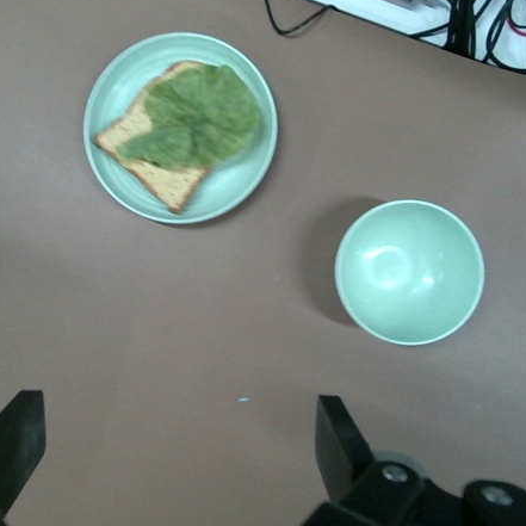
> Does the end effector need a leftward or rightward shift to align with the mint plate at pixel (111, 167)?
I'm going with left.
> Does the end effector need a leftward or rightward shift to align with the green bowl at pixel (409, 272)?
I'm going with right.
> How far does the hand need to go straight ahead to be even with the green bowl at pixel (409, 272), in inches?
12.0 in forward.
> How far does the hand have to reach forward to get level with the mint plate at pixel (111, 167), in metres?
Close to 0.337 m.
